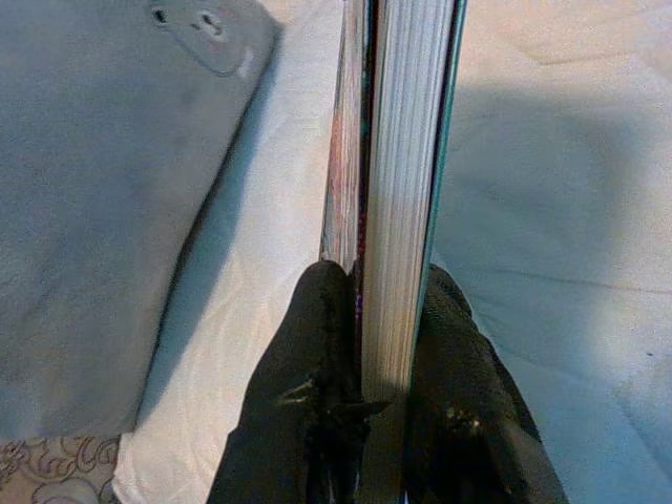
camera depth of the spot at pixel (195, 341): 30.7 centimetres
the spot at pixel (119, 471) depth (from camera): 32.6 centimetres
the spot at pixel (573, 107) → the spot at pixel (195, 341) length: 27.0 centimetres
